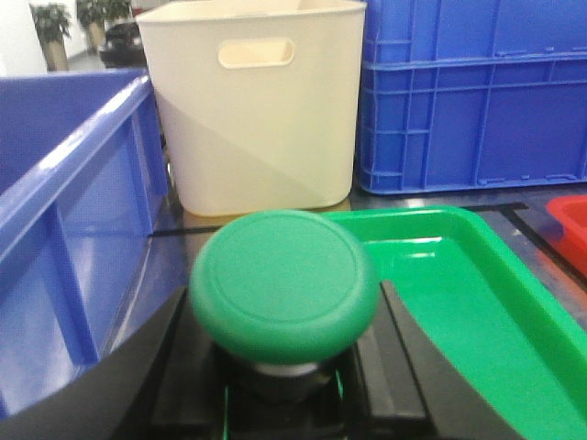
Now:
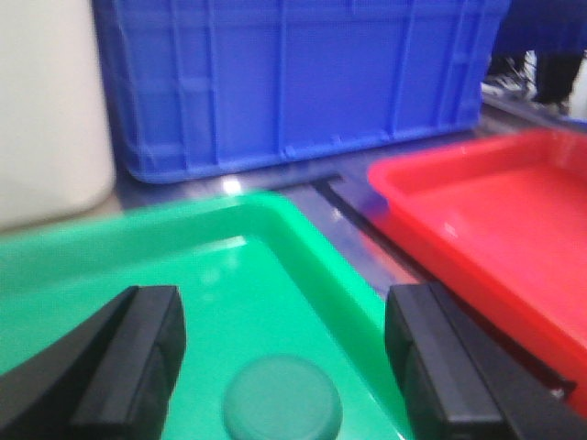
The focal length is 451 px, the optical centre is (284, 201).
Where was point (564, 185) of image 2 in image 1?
out of view
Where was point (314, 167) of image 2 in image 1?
[502, 196]
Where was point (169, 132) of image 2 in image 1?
[392, 161]
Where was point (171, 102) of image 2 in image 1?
[397, 141]
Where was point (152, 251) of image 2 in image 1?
[378, 236]
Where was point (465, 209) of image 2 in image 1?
out of view
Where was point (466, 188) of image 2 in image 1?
out of view
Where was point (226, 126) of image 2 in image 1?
[433, 160]
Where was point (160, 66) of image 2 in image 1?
[394, 117]
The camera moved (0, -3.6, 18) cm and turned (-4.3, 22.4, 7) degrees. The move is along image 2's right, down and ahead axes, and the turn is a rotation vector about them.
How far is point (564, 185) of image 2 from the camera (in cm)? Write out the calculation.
Same point in image 1: out of view, so can't triangulate
Depth ~ 44.4 cm
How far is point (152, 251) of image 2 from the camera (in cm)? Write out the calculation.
Same point in image 1: (378, 236)
Lens distortion: small
With the camera's turn undone = (378, 236) rotated by (4.3, -22.4, -7) degrees = (201, 201)
Disparity in y = 201 - 251 = -50 px
Pixels from centre = 201 - 201 = 0 px
Depth = (focal length * move down - pixels from centre * move ahead) / disparity = (451 * (-3.6) - 0 * 18) / (-50) = (-1623.6 - 0) / (-50) = -1623.6 / (-50) = 32.5 cm
